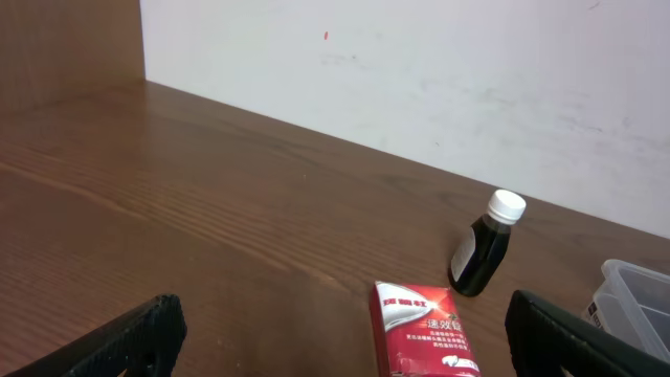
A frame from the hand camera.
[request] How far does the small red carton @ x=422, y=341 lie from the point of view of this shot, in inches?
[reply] 9.8 in
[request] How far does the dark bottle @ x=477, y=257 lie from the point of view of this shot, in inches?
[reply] 13.1 in
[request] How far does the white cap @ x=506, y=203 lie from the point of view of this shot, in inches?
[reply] 12.1 in
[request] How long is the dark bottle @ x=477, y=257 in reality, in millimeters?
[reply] 115 mm
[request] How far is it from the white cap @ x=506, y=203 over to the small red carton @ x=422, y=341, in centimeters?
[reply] 14.7 cm
